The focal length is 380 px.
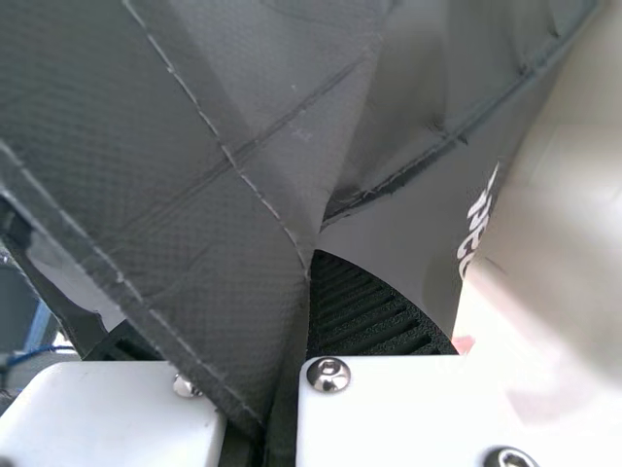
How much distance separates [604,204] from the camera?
0.833 feet

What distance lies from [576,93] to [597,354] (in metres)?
0.19

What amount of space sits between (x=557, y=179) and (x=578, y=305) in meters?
0.10

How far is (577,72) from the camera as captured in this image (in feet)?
0.97

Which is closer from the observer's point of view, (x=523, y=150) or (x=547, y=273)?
(x=547, y=273)

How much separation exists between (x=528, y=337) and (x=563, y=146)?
14.6 cm

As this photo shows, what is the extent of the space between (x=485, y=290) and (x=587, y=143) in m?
0.13

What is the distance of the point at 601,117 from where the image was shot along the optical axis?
0.27 m

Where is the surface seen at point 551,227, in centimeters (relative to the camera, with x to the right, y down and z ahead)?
(17.6, -0.4, 27.7)

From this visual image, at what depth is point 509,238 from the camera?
11.84 inches

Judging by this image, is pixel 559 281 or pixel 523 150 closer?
pixel 559 281

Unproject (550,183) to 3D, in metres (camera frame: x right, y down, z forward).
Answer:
(0.182, -0.038, 0.287)

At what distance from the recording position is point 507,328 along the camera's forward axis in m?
0.28

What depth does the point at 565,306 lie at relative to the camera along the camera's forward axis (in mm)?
256

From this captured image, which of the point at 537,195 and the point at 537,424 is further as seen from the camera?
the point at 537,195

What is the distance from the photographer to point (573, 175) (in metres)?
0.28

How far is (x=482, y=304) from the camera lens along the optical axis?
305 millimetres

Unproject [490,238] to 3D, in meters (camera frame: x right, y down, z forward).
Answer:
(0.148, 0.005, 0.315)

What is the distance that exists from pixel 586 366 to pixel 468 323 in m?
0.09

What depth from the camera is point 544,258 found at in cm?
27.5

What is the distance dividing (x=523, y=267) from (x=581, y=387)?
3.44 inches
